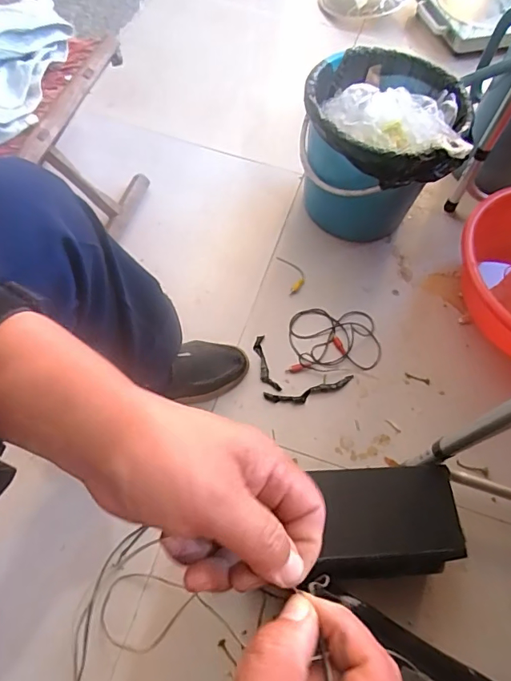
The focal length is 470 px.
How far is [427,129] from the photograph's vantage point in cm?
72.8

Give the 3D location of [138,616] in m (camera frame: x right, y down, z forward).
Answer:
(-0.158, 0.374, 0.633)

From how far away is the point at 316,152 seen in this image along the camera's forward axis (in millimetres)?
790

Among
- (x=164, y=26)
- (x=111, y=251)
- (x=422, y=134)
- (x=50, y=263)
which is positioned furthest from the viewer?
(x=164, y=26)

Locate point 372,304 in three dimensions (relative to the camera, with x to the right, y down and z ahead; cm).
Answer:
(21.8, -6.8, 86.7)

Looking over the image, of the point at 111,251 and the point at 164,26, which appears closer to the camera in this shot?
the point at 111,251

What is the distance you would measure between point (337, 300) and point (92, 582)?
0.599 meters

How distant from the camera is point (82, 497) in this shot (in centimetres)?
68.6

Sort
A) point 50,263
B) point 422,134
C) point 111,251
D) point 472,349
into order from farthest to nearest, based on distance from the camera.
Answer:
point 472,349 → point 422,134 → point 111,251 → point 50,263

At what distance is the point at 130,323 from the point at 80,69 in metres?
0.428

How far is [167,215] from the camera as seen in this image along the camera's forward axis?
3.134 feet

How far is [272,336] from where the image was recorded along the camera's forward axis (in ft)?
2.731

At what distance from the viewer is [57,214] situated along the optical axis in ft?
1.066

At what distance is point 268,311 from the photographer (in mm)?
853

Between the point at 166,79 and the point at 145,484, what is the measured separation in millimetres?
1163

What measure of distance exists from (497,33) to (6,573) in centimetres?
121.3

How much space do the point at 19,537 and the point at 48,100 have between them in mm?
611

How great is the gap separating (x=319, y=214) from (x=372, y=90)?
0.230 metres

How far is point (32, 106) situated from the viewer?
636 mm

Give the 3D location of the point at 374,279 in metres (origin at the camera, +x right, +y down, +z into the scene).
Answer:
(0.226, -0.117, 0.889)

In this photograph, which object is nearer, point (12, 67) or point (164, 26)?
point (12, 67)

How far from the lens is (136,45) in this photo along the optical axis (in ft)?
3.805
